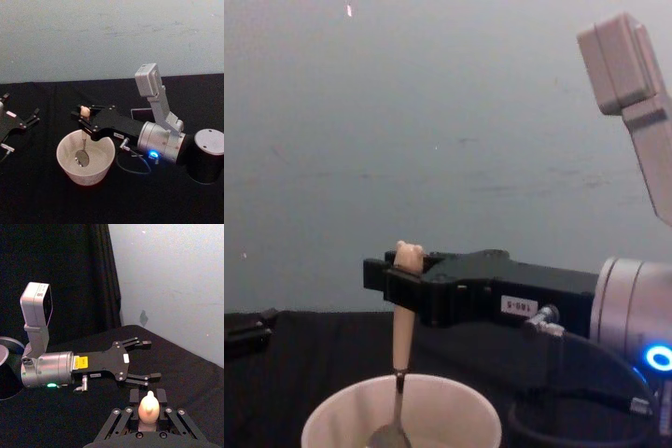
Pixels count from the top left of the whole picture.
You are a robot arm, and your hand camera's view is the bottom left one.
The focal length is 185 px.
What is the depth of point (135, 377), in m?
0.302
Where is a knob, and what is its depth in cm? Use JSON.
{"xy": [149, 407], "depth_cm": 12.9}
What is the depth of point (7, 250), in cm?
68.9
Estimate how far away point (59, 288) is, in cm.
82.3
